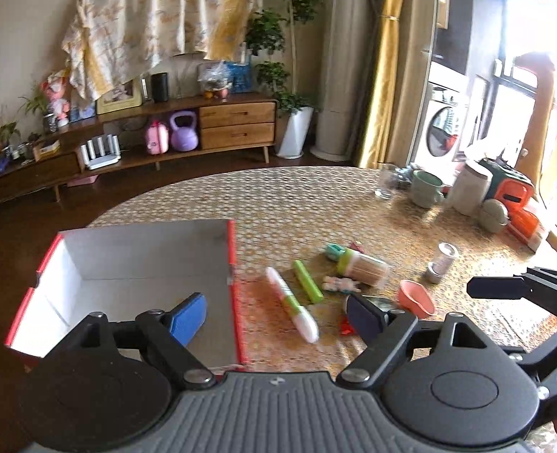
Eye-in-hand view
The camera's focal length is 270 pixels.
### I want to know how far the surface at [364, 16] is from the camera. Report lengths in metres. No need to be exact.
approx. 1.34 metres

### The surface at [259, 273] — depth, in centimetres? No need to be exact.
approx. 43 centimetres

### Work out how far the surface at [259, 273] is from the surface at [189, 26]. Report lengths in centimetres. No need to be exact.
approx. 172 centimetres

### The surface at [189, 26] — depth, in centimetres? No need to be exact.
approx. 131 centimetres

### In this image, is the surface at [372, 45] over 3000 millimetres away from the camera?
no

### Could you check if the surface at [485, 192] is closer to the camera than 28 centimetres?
no

